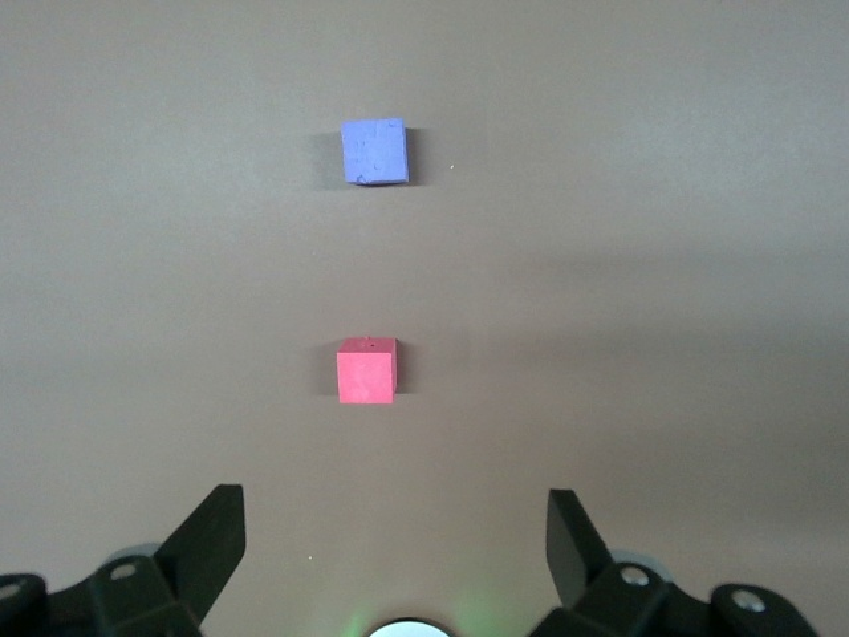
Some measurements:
Would moving right or moving left take the gripper away from the purple cube at (x=373, y=151)?
=> right
Quick question: up or down in the image to get the gripper away from the purple cube at (x=373, y=151)?
=> down
Taking the pinkish-red cube at (x=368, y=370) as the starting point, is the purple cube at (x=373, y=151) up or down in the frame?
=> up
Looking at the picture, is the pinkish-red cube at (x=368, y=370) to the right or to the left of the fingertips?
=> left
Along the gripper's pointing axis, does a displacement of 10 centimeters bring the fingertips beyond the plane level with the purple cube at (x=373, y=151)? (Y/N)
=> N
Moving forward 20 centimeters, would the gripper's fingertips stop short of the pinkish-red cube at (x=368, y=370)? (Y/N)
=> Y
